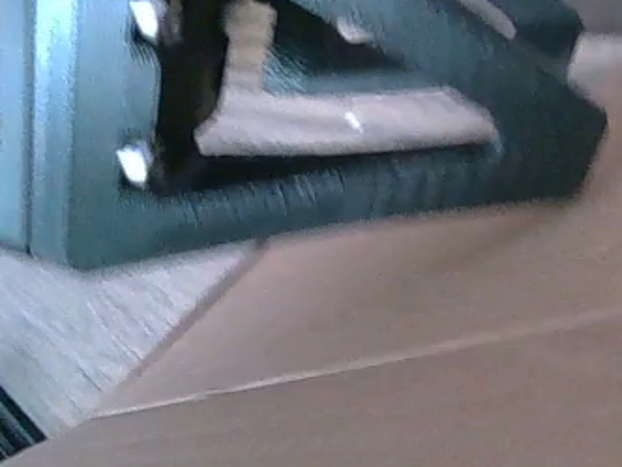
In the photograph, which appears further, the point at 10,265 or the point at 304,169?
the point at 10,265

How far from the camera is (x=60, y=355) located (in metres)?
0.417

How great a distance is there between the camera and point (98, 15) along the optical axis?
9.5 centimetres

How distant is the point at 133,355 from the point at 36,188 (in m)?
0.260

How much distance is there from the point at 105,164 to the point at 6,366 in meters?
0.411

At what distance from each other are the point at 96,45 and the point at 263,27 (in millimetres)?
83

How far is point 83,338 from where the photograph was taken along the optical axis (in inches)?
15.72

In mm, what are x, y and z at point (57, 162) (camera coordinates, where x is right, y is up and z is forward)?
(-35, 10, 105)

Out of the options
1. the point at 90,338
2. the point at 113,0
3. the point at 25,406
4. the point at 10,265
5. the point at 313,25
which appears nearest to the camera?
the point at 113,0

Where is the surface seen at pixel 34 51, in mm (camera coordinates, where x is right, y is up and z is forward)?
(-36, 24, 99)

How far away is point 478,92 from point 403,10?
15mm

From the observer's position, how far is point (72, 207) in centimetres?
10.8

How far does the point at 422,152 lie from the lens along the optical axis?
0.344 feet

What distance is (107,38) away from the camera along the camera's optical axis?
0.096 meters

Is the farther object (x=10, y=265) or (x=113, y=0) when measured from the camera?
(x=10, y=265)

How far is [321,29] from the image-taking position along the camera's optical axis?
174 millimetres

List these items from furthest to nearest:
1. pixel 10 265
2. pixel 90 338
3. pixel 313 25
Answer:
pixel 10 265 > pixel 90 338 > pixel 313 25

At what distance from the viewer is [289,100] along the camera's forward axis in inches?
11.09

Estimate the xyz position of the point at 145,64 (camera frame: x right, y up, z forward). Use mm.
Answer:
(-22, 22, 99)

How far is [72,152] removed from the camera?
10.4cm

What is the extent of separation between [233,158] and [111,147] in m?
0.018

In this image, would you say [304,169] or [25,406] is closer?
[304,169]

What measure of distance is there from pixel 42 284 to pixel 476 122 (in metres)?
0.313
